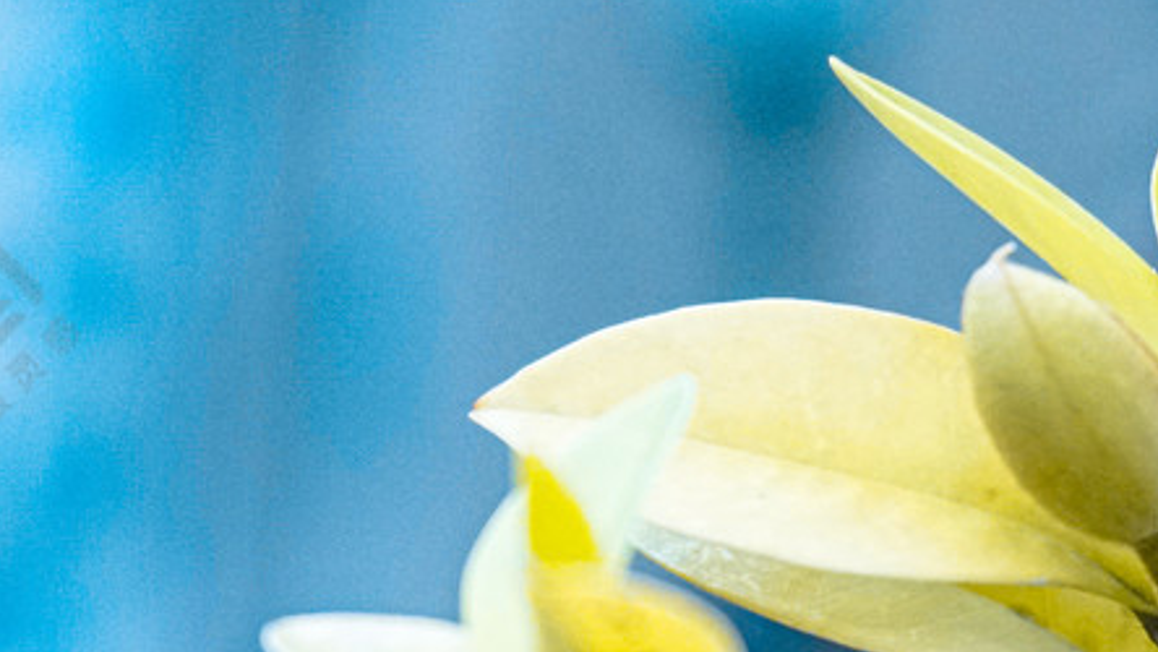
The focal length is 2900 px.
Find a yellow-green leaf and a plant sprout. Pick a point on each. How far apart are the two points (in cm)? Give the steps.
Yellow-green leaf: at (817, 447), depth: about 23.8 cm
Plant sprout: at (1031, 522), depth: about 23.4 cm
Difference across the image: about 1.8 cm
Depth difference = 23.8 - 23.4 = 0.4 cm
Total distance = sqrt(difference across the image^2 + depth difference^2) = sqrt(1.8^2 + 0.4^2) = 1.8 cm
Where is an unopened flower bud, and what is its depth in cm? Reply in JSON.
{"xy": [1075, 402], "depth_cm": 21.6}
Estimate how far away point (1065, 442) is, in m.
0.22
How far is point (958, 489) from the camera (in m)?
0.24
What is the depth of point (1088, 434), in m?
0.22
